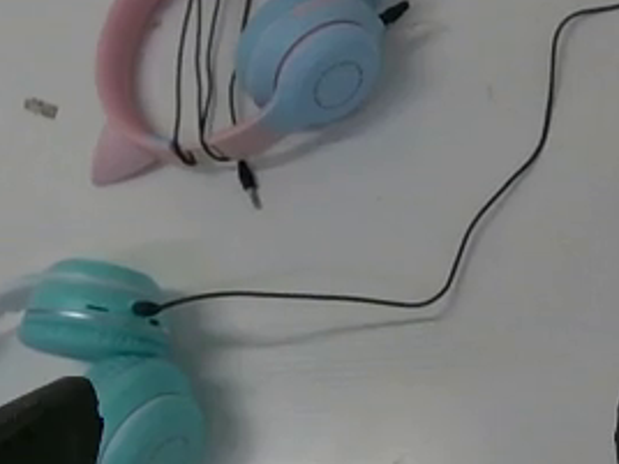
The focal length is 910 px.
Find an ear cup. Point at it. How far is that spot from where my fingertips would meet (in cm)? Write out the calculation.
Where the fingertips would meet: at (352, 403), depth ≈ 14.9 cm
Ear cup: at (312, 45), depth ≈ 51.0 cm
Ahead = object depth − fingertip depth = 51.0 − 14.9 = 36.1 cm
Right of the fingertips ≈ -3.6 cm
Down from the fingertips ≈ -15.5 cm
Total distance = √(ahead² + right² + down²) = √(36.1² + (-3.6)² + (-15.5)²) = 39.5 cm
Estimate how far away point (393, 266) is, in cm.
53.5
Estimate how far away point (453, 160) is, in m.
0.546
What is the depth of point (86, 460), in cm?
14.7
